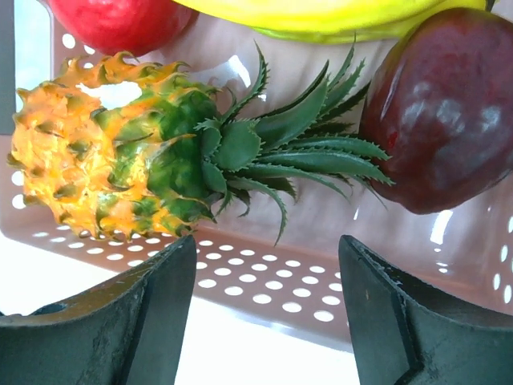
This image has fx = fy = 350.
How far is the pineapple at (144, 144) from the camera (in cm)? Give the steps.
Actual size: about 17.1 cm
Opposite edges: (12, 144), (374, 144)
Apparent size = 374 - 12 = 362 px
Depth = focal length * actual size / apparent size = 350 * 17.1 / 362 = 16.5 cm
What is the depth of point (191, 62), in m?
0.239
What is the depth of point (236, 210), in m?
0.241
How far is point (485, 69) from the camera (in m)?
0.122
